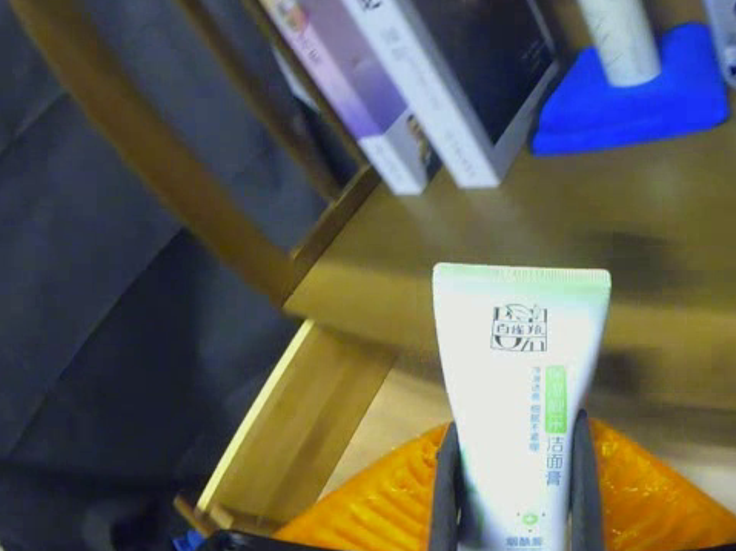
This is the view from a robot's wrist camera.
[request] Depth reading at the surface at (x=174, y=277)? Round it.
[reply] ~87 centimeters
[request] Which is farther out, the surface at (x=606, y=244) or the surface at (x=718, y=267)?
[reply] the surface at (x=606, y=244)
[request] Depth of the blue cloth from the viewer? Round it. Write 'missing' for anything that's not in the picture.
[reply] ~27 centimeters
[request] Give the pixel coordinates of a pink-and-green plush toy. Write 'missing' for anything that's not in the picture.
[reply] missing
